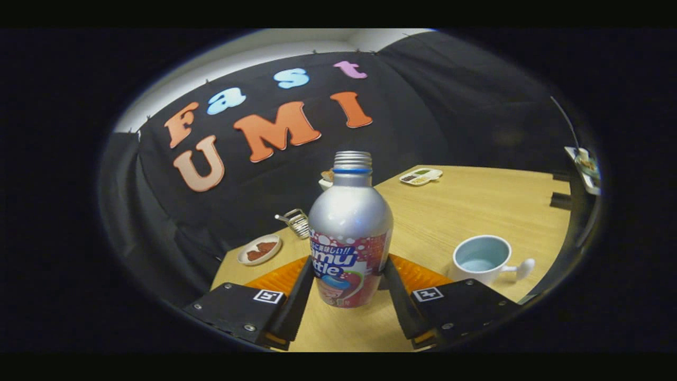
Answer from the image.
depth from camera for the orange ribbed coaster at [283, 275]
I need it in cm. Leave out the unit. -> 10.4
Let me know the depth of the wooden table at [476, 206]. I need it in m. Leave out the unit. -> 0.311
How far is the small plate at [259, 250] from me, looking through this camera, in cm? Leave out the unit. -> 56.5
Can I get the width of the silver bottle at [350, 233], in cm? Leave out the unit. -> 5.6
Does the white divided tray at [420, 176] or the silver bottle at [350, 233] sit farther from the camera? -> white divided tray
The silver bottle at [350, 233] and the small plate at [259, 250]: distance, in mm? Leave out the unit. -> 592
